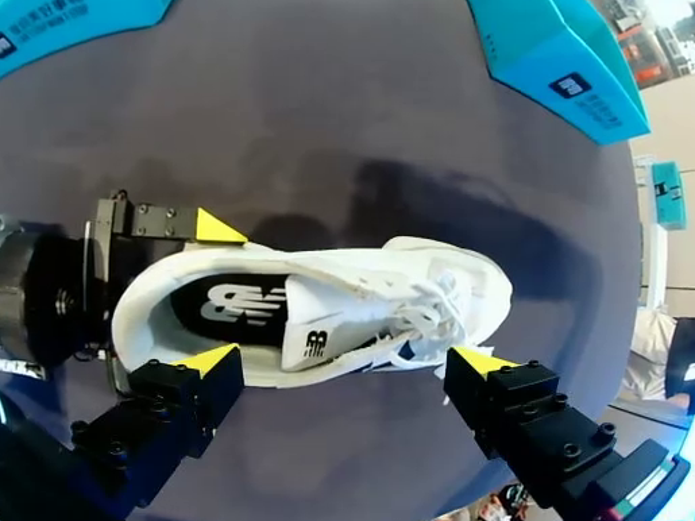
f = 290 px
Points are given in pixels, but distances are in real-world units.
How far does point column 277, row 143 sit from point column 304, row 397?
Close to 0.219 metres.
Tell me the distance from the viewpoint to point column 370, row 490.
I'd estimate 0.251 metres.
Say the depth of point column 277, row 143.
That's 0.216 metres.
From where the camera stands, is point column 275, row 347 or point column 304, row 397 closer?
Pretty sure it's point column 275, row 347.
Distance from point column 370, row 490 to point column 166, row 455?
Just about 0.307 metres.
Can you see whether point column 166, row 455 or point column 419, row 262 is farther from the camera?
Point column 419, row 262.
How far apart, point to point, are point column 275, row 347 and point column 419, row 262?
Close to 0.110 metres.
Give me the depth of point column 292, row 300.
I'd say 0.129 metres.
